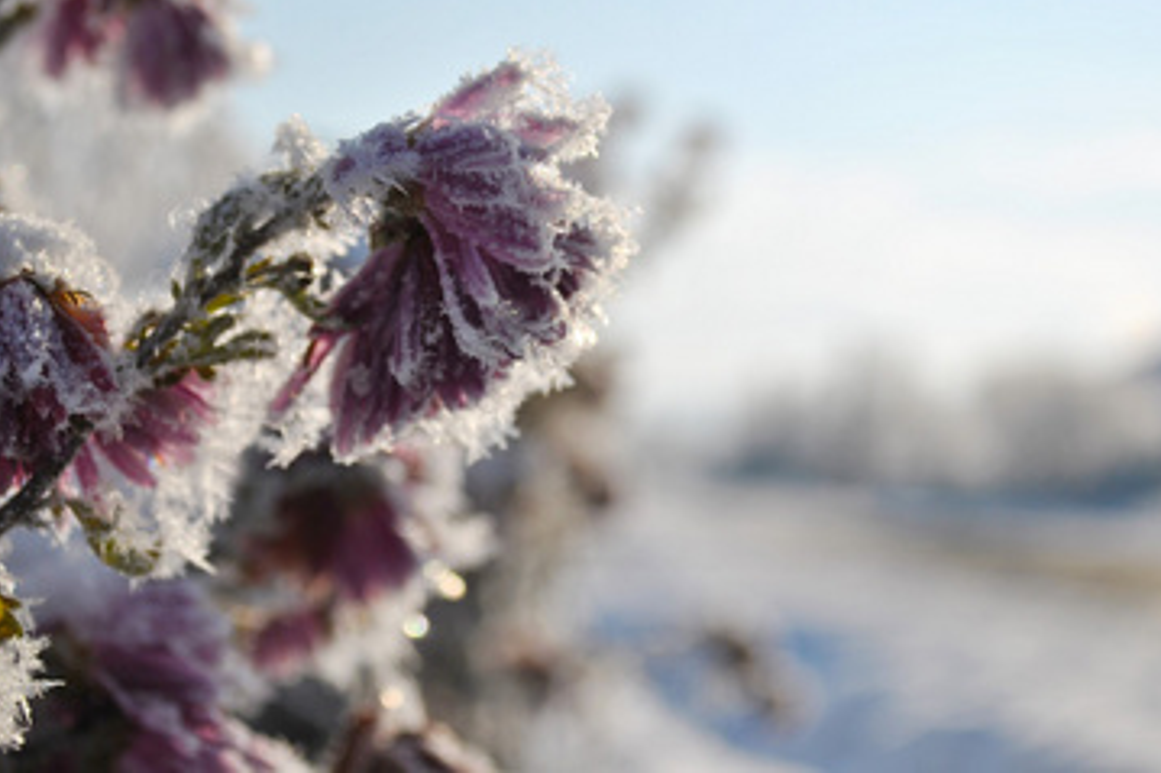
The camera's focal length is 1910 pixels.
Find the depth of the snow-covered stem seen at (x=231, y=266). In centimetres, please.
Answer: ~21.2 centimetres
